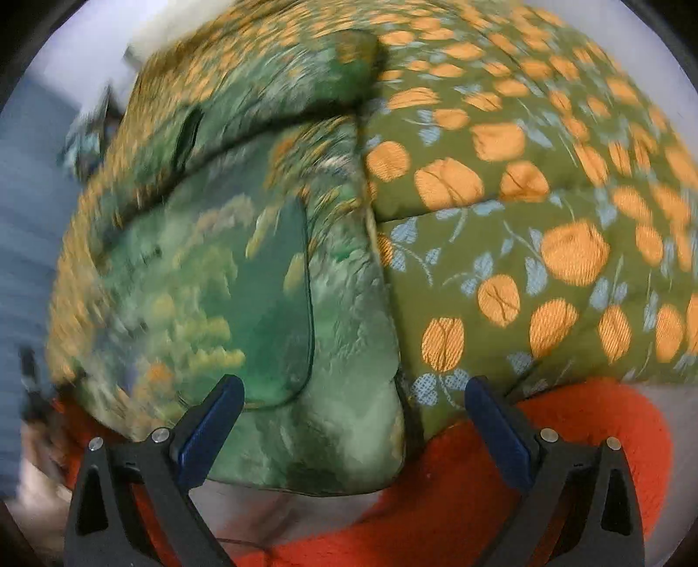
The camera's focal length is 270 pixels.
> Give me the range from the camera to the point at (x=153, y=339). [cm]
20.2 cm.
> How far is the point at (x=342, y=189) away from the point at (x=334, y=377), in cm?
11.5 cm.
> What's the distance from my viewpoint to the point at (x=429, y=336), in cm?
15.1 cm.
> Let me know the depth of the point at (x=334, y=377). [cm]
13.4 cm.
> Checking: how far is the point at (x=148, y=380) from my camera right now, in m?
0.188 m.
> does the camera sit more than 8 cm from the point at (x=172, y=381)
Yes.
